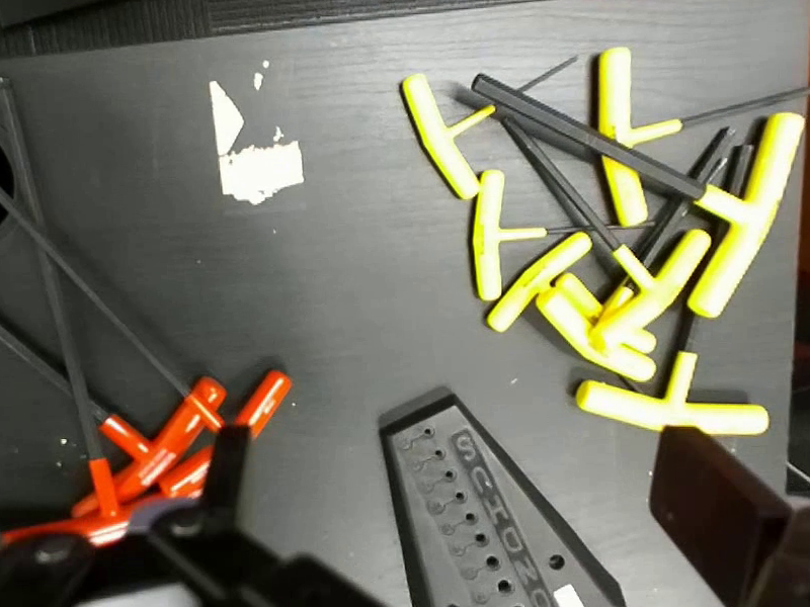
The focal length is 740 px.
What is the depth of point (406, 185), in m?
0.460
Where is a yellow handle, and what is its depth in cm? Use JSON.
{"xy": [748, 213], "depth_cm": 45.5}
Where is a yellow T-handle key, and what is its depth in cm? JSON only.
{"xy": [604, 401], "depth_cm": 48.8}
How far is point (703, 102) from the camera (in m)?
0.459
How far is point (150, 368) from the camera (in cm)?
48.1
